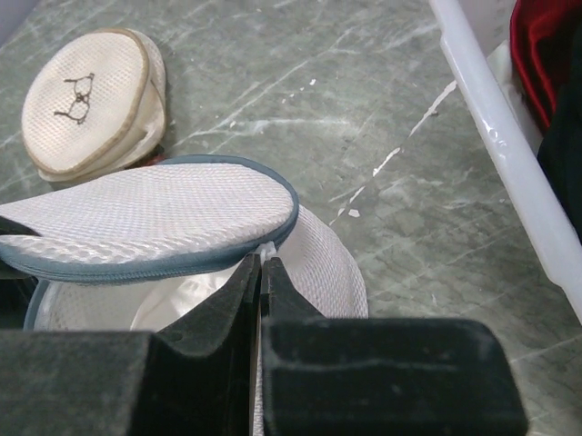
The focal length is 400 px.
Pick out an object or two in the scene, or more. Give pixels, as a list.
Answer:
- beige round mesh case (90,101)

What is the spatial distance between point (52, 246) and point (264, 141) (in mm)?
248

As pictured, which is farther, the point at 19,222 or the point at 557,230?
the point at 557,230

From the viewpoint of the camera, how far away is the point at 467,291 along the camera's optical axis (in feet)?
0.906

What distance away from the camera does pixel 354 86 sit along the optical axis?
34.1 cm

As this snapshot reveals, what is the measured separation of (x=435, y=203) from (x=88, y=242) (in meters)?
0.244

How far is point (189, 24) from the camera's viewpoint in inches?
16.39

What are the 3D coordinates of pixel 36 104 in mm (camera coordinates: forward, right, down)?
(399, -265, -118)

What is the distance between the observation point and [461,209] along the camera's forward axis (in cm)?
29.1

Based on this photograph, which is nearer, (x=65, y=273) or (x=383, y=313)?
(x=65, y=273)

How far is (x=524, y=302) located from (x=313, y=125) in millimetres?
208

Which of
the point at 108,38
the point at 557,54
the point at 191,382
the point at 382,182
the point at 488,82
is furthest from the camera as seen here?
the point at 108,38

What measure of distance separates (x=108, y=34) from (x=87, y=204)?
32.0 centimetres

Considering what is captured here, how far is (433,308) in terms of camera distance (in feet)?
0.918

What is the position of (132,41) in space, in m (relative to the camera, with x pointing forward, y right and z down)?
(0.385, -0.158, -0.176)

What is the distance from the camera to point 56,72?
40.6 cm

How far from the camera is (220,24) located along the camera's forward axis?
0.403 metres

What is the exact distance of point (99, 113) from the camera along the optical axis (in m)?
0.379
